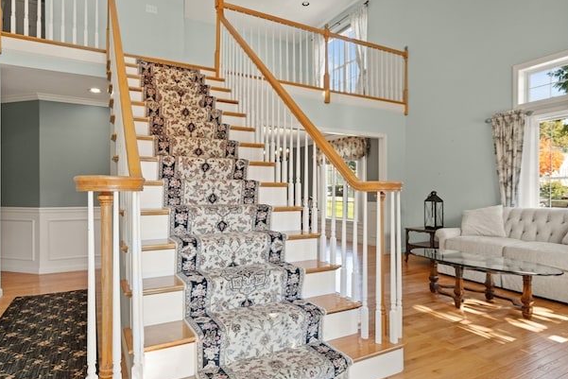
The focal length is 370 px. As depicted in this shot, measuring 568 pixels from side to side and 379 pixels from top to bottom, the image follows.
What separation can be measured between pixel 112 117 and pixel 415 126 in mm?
4685

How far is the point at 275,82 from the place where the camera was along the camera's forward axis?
3.18m

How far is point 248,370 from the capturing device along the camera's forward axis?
1.85 m

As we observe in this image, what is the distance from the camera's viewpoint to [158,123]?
11.5ft

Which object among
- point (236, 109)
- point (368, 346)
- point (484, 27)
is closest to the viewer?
point (368, 346)

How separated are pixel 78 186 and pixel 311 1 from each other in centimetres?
734

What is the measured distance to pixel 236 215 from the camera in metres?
2.73

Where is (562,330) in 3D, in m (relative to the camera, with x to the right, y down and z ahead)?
(2.18, 1.10, 2.89)

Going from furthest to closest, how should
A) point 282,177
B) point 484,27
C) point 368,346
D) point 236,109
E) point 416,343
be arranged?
point 484,27 > point 236,109 > point 282,177 > point 416,343 > point 368,346

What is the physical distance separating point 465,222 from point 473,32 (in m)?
2.66

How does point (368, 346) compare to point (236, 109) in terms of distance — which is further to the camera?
point (236, 109)

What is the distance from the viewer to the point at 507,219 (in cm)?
455

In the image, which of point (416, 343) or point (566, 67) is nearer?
point (416, 343)

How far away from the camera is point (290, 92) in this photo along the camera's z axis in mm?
5111

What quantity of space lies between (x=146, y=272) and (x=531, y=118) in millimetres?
4741

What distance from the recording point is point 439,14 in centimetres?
565

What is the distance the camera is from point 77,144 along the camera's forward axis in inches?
197

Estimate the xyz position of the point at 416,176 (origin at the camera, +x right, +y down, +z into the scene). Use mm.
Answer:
(2206, -220, 6133)

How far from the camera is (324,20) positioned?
8.26 meters

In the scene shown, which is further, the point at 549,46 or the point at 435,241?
the point at 435,241

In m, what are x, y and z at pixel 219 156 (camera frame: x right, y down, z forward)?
(-0.62, -0.32, 3.50)

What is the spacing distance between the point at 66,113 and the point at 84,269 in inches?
83.9

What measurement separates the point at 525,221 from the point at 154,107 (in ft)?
14.4
